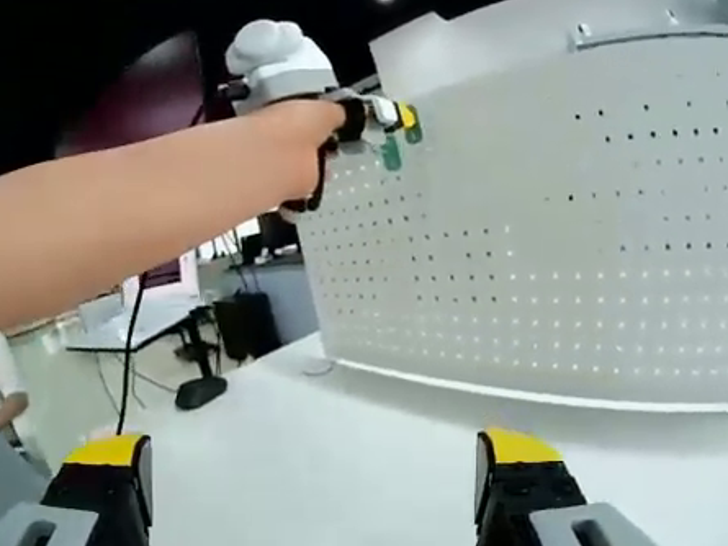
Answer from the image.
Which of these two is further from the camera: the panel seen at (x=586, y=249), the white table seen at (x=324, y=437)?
The white table.
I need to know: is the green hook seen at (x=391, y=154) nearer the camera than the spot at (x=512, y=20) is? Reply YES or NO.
YES.
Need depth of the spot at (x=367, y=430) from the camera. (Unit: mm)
Approx. 383 millimeters.
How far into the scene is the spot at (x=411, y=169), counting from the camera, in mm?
Approx. 403 millimeters.
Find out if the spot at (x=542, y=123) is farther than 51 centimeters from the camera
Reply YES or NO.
NO.
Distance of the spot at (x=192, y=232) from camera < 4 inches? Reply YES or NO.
NO.
